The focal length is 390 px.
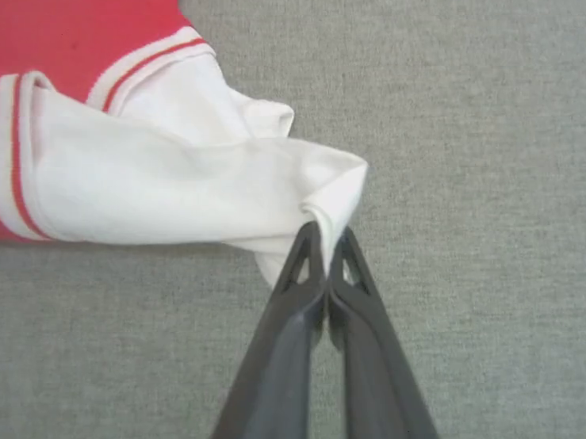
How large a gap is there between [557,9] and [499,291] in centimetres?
13.8

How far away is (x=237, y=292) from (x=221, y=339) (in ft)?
0.054

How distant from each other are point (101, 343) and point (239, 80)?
11.5 centimetres

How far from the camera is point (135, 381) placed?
5.42 inches

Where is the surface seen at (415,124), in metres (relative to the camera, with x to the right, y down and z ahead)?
(0.051, -0.039, 0.157)

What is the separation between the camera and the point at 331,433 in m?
0.135

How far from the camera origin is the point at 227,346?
0.137 meters

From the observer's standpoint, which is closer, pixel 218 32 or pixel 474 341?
pixel 474 341

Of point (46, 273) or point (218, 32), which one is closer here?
point (46, 273)

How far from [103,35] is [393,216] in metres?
0.150

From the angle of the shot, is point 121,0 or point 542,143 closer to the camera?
point 542,143

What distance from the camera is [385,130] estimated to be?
0.156 m

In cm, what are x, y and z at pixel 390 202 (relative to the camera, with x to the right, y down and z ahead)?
(3.8, -0.7, 14.9)

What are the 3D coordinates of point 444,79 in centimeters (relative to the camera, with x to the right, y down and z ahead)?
(6.5, -6.0, 16.2)

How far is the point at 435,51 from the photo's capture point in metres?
0.166

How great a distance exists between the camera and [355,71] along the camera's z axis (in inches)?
6.47

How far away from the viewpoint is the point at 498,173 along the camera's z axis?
0.151 metres

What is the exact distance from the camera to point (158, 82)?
0.522 ft

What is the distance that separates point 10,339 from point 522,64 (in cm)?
23.1

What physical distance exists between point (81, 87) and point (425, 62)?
14.8 centimetres

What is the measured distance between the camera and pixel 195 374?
13.6 centimetres
